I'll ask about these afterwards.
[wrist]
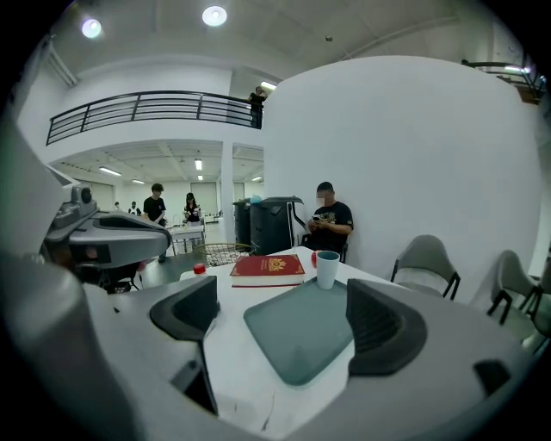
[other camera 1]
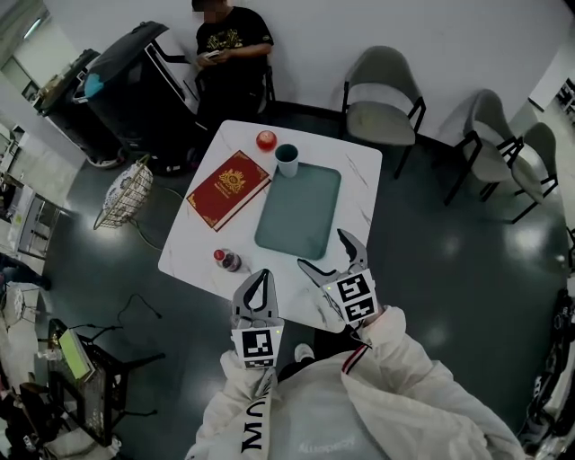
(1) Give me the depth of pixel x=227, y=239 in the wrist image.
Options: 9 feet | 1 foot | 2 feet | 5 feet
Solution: 9 feet
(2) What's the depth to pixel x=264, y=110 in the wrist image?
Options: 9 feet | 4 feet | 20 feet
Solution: 9 feet
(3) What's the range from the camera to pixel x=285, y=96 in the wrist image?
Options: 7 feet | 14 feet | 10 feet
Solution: 7 feet
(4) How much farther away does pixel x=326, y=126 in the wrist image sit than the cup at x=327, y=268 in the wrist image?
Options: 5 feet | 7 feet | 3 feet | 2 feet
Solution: 3 feet
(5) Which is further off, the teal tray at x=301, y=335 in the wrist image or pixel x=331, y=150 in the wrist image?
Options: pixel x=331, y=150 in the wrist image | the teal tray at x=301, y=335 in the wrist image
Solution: pixel x=331, y=150 in the wrist image
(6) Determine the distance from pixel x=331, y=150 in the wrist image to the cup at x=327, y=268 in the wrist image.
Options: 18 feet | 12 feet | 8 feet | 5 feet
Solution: 5 feet
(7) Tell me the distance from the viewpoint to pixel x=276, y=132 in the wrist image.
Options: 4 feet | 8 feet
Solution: 8 feet
